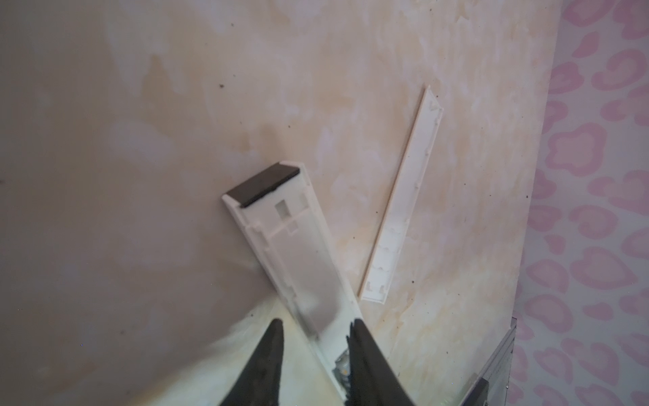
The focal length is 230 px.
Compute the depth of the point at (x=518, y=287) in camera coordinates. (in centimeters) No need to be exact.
The camera is 51 cm from the point at (x=518, y=287).
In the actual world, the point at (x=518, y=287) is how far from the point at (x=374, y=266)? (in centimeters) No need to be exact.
Just about 57 cm.
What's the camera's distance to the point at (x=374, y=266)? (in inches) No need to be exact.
6 in, roughly.
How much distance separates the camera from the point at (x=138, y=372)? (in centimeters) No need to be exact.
The depth is 8 cm.
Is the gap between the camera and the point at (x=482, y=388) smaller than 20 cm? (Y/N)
N.
